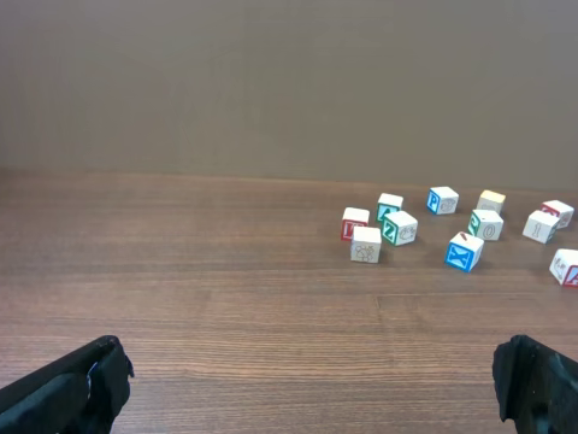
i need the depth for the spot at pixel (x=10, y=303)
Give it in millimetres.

The depth is 365 millimetres.

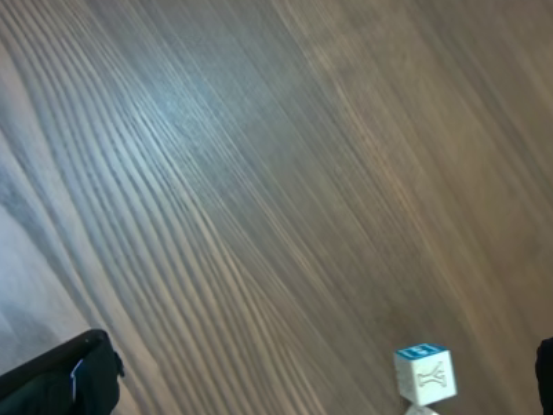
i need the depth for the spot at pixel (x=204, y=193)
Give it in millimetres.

The depth is 304 millimetres.

